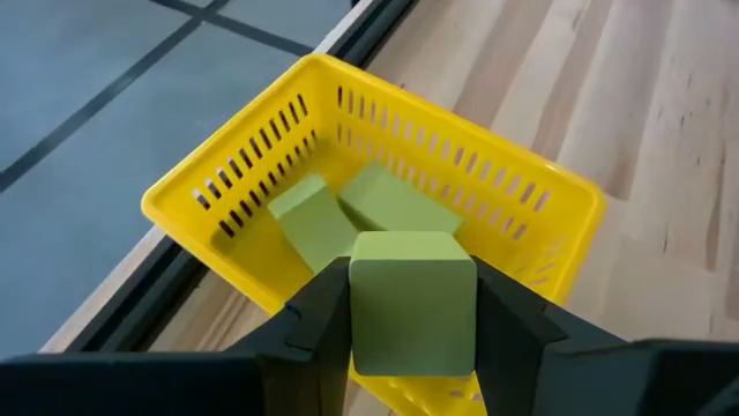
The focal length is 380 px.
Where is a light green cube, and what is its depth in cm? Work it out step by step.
Location: (319, 230)
Edge pixels: (289, 241), (338, 208)
Apparent size = √((338 − 289)² + (241 − 208)²) = 59 px
Actual size ≈ 2.9 cm
Distance from the camera = focal length × actual size ÷ apparent size = 380 × 2.9 ÷ 59 = 18.7 cm
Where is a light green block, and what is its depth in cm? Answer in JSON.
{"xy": [411, 267], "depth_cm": 8.6}
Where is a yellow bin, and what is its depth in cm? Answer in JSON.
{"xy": [331, 121], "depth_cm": 21.5}
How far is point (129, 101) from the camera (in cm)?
148.7
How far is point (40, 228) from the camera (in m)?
1.176
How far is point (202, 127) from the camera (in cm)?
141.5
